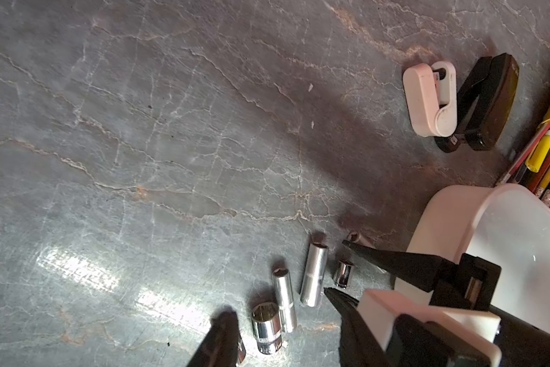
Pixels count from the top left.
left or right from the fingertips to the long socket near <318, 250> - right
fingers to the long socket near <318, 250> forward along the approach axis - 5.2 inches
